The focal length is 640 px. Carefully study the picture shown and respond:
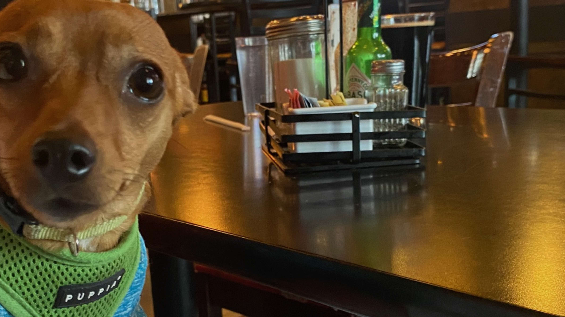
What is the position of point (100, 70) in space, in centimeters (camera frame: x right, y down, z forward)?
(-19, -9, 68)

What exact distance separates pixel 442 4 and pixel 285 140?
154 inches

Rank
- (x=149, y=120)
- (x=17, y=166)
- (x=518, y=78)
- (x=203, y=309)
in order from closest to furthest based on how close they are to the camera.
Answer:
1. (x=17, y=166)
2. (x=149, y=120)
3. (x=203, y=309)
4. (x=518, y=78)

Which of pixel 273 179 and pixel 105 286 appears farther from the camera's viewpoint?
pixel 273 179

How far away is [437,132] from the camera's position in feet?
4.20

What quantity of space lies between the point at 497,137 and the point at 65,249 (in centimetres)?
83

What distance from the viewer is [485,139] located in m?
1.17

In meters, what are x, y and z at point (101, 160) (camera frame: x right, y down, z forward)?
(-0.17, 0.00, 0.61)

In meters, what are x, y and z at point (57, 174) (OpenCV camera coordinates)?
(-0.20, 0.01, 0.58)

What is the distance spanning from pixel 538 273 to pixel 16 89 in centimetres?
53

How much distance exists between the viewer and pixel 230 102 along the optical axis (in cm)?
200

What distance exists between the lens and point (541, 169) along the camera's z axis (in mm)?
910

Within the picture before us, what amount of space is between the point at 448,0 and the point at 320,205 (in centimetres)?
362

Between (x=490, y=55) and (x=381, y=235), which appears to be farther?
(x=490, y=55)

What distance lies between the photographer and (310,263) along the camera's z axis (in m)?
0.61

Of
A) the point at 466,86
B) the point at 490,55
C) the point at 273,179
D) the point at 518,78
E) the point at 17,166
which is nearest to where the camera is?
the point at 17,166

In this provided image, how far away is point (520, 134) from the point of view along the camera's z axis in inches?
47.4

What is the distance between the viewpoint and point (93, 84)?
0.67m

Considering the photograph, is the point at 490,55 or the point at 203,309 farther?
the point at 490,55

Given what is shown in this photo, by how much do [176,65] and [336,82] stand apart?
57 centimetres

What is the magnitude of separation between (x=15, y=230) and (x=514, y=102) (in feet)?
10.7

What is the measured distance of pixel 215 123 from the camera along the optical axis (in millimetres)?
1520

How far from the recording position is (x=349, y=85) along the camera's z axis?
3.74ft
